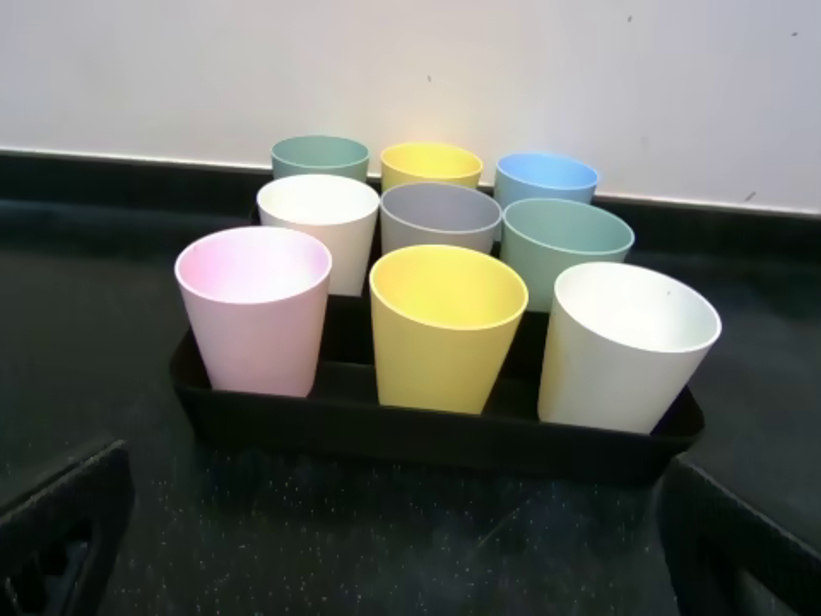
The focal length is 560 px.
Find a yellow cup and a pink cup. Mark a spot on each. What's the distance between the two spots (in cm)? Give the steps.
Yellow cup: at (448, 293), depth: about 29.4 cm
Pink cup: at (253, 271), depth: about 29.5 cm
Offset across the image: about 10.4 cm
Depth offset = 29.5 - 29.4 = 0.1 cm
Straight-line distance = sqrt(offset across the image^2 + depth offset^2) = sqrt(10.4^2 + 0.1^2) = 10.4 cm
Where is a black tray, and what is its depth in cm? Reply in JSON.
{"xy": [334, 421], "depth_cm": 26.7}
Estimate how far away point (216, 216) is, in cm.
49.6
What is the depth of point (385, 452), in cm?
28.0
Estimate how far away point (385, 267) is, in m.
0.275
